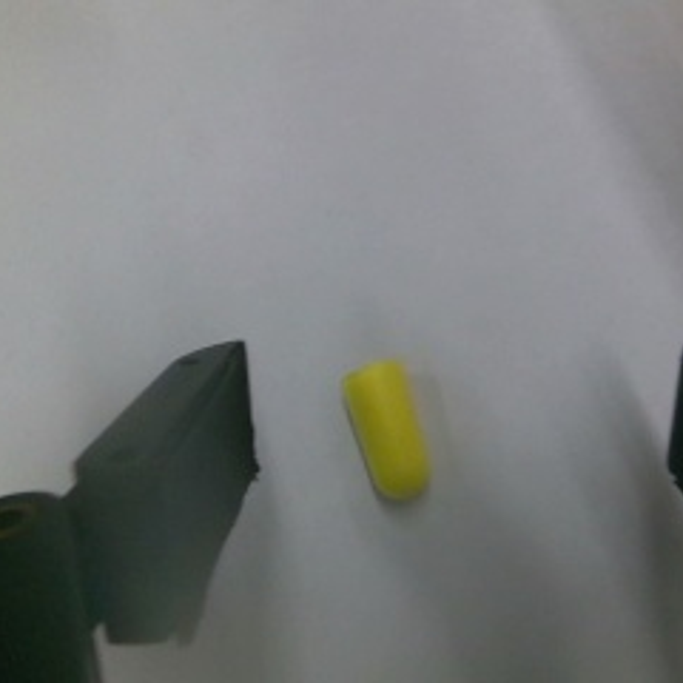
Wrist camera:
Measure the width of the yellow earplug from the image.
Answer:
Roughly 0.012 m
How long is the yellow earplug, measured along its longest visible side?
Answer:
Roughly 0.026 m
